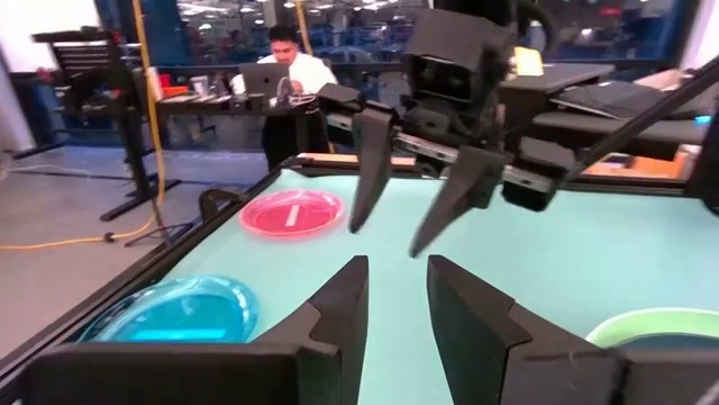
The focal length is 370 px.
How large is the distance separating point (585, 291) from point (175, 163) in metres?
3.706

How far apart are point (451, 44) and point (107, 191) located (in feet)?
11.267

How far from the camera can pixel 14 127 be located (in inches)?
137.72

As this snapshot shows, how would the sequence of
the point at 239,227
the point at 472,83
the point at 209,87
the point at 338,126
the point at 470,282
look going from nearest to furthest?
the point at 470,282, the point at 472,83, the point at 338,126, the point at 239,227, the point at 209,87

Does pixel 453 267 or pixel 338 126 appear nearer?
pixel 453 267

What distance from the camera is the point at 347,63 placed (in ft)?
10.814

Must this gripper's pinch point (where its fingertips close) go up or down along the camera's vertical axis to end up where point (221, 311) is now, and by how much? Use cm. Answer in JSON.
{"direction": "down", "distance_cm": 8.7}

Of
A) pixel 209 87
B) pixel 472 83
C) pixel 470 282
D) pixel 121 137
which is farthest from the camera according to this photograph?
pixel 121 137

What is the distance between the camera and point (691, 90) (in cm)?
51.1

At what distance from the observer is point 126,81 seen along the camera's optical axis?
1.970 meters

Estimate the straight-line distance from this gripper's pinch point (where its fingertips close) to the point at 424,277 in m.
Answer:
0.319

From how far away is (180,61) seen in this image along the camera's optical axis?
3437 millimetres

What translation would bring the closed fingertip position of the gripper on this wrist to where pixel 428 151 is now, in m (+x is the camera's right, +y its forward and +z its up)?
(0.037, 0.150, 0.059)

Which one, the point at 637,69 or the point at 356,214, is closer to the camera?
the point at 356,214

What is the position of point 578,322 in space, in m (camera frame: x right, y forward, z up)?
(0.206, 0.344, -0.110)

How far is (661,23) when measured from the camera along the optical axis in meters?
2.863

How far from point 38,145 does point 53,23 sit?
1606 mm

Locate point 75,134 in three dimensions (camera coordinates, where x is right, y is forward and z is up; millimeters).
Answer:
(-2963, 3717, 747)

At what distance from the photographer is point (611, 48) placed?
9.961 feet

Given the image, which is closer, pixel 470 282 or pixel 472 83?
pixel 470 282

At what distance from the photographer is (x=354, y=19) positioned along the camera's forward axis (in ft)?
10.358

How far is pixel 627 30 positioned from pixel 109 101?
3792 millimetres

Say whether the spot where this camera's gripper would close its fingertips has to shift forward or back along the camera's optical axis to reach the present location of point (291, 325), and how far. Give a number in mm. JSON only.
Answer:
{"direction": "back", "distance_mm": 46}

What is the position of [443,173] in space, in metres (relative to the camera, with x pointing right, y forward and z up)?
(0.060, 0.271, 0.024)

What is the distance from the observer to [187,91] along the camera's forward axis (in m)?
2.228

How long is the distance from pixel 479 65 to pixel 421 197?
1.337ft

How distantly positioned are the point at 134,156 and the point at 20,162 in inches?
78.60
